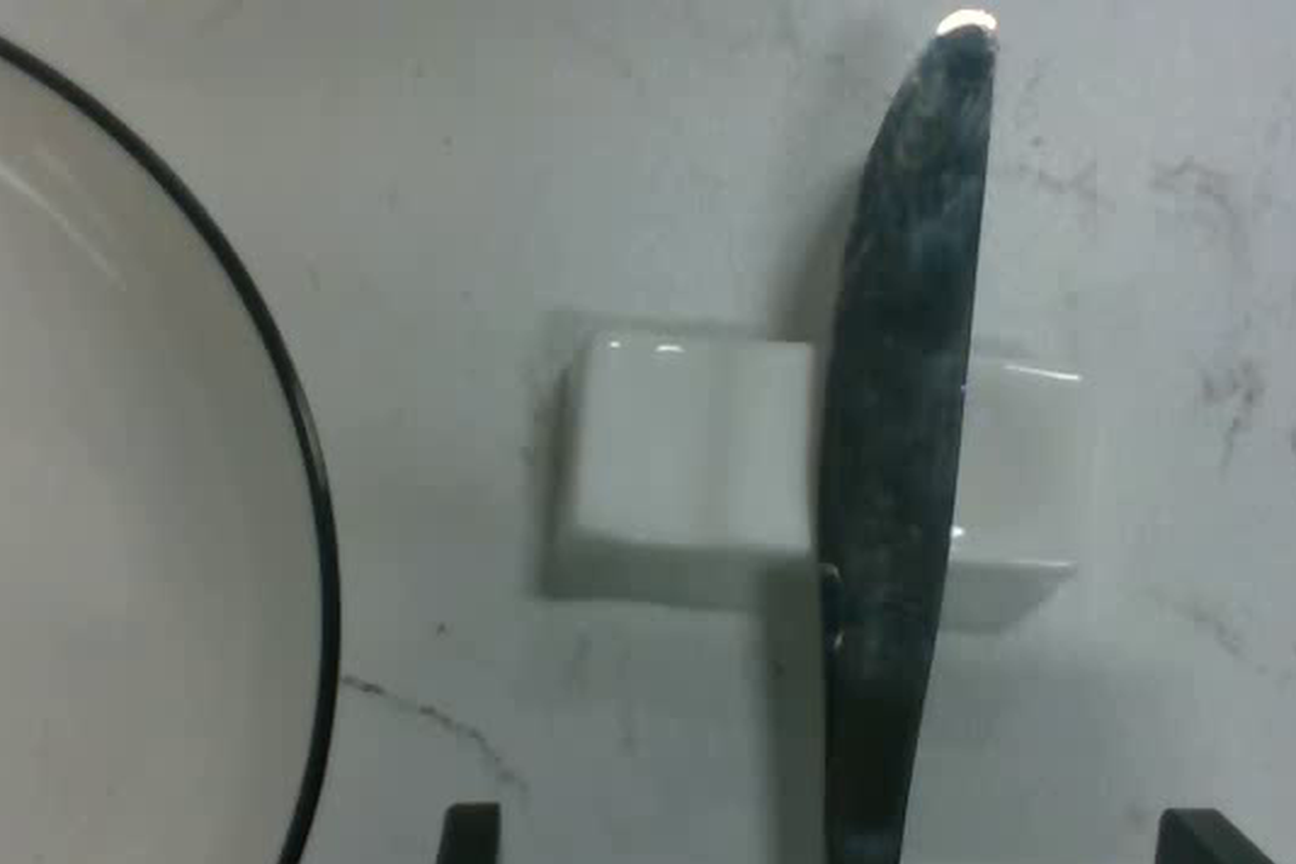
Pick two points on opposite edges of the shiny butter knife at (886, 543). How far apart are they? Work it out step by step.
Actual span ≈ 1.7 cm
Edge pixels: (818, 538), (949, 549)
Span in pixels = √((949 − 818)² + (549 − 538)²) = 131 px
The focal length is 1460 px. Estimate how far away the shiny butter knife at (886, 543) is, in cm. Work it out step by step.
Distance from the camera = focal length × actual span / span in pixels = 1460 × 1.7 / 131 = 18.9 cm
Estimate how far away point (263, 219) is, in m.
0.22
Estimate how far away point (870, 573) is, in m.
0.19
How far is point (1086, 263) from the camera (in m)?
0.22
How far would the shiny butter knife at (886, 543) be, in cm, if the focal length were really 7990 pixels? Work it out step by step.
Distance from the camera = focal length × actual span / span in pixels = 7990 × 1.7 / 131 = 103.7 cm
